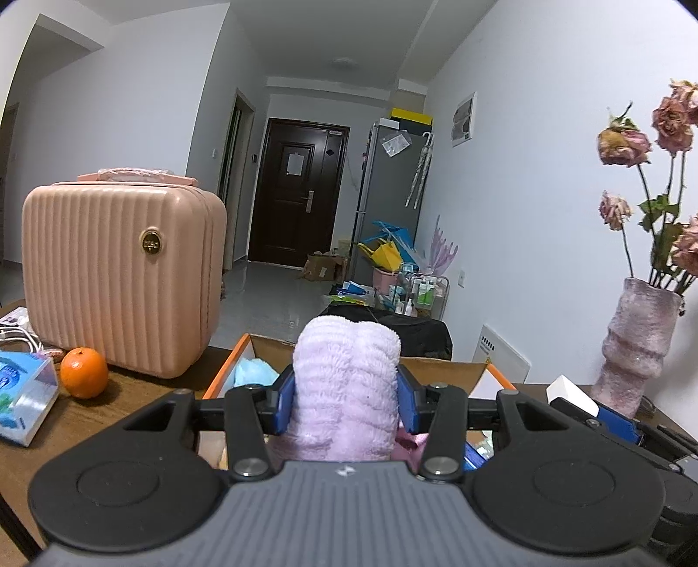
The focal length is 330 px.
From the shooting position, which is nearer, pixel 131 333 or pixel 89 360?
pixel 89 360

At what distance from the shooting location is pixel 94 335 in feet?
1.040

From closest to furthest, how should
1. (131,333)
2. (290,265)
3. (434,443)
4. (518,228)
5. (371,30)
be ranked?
1. (434,443)
2. (131,333)
3. (518,228)
4. (371,30)
5. (290,265)

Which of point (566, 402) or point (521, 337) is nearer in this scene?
point (566, 402)

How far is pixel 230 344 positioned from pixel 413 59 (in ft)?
9.889

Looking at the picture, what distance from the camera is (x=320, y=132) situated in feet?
13.813

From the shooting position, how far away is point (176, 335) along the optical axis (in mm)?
327

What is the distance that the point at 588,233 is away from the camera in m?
0.787

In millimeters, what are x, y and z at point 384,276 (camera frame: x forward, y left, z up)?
(2537, -289, 119)

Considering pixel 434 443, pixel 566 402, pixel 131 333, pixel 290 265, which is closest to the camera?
pixel 434 443

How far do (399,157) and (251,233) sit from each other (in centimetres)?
262.1

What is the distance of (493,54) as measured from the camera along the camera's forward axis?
4.646 ft

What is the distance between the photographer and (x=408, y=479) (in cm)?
5.5

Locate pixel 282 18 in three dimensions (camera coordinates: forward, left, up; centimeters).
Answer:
(216.7, 59.3, 250.7)

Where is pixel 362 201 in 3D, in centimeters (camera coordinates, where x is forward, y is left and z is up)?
(280.0, -13.0, 79.0)

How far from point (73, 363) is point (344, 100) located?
467.2 centimetres

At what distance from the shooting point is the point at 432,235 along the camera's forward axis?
2.410m

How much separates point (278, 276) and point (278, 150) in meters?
1.826

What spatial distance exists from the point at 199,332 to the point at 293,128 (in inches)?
177.49

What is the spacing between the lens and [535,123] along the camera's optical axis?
107.7cm

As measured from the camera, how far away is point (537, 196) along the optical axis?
108.5 cm

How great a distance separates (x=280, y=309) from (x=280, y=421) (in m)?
2.897

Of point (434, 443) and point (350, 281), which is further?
point (350, 281)
